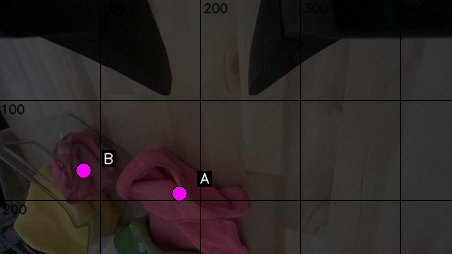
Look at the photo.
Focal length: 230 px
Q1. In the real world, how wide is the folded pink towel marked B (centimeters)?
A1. Roughly 8 cm

